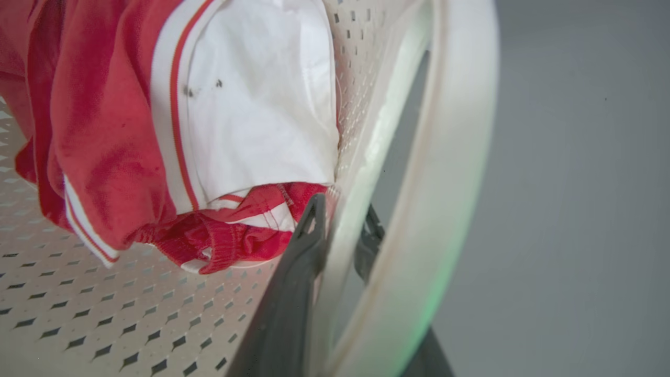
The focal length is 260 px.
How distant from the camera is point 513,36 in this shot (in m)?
0.458

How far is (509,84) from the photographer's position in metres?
0.440

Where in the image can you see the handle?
[460,131]

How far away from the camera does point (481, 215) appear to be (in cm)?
42.1

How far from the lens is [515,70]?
0.448m
